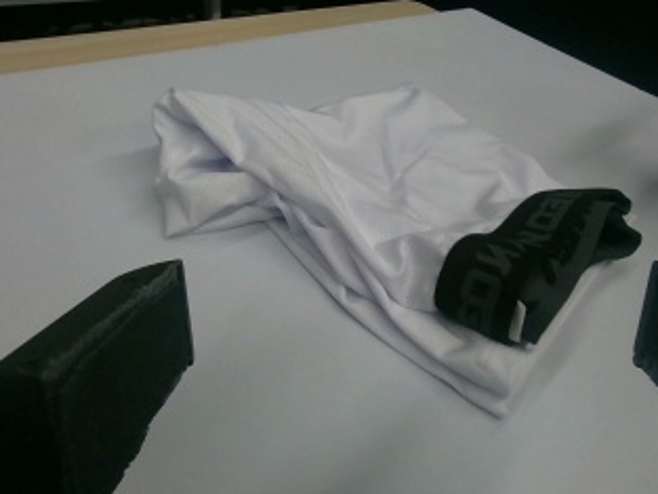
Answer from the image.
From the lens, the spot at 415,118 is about 35 cm away.
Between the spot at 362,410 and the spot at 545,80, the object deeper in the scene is the spot at 545,80.
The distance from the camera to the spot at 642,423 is 18 cm.
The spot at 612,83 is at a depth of 49 cm.
